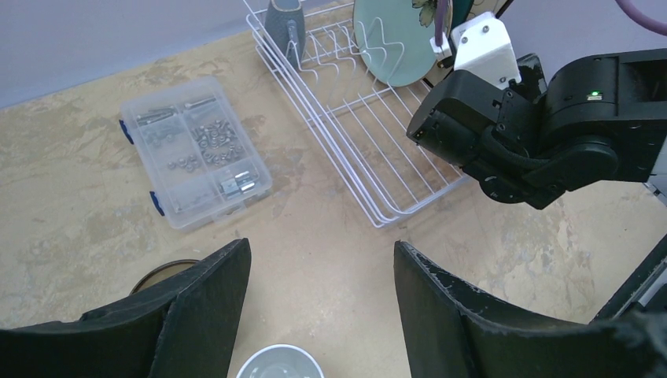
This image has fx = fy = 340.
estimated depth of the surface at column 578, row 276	50 cm
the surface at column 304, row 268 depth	44 cm
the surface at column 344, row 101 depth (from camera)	57 cm
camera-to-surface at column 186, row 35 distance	56 cm
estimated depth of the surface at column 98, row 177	45 cm
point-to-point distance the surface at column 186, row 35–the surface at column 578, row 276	72 cm
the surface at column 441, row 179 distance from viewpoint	53 cm
